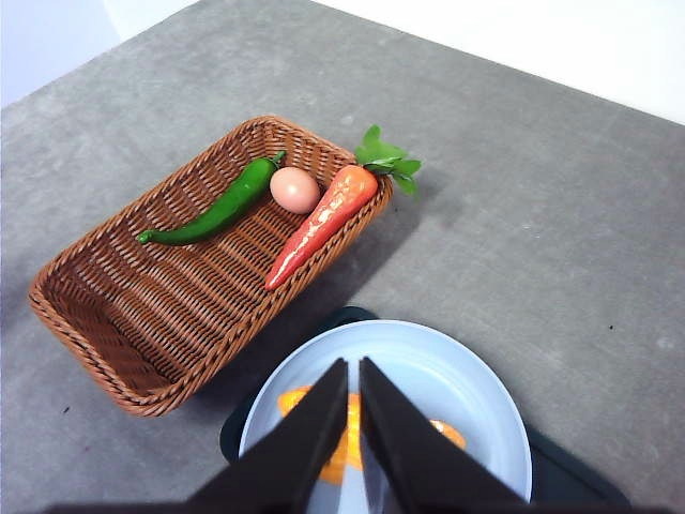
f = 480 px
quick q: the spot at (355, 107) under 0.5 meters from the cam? no
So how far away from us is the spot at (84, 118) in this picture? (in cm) about 65.6 centimeters
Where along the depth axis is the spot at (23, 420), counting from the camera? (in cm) about 39.9 centimeters
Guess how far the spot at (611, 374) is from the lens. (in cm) about 38.1 centimeters
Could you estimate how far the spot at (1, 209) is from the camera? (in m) about 0.558 meters
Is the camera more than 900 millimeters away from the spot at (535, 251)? no
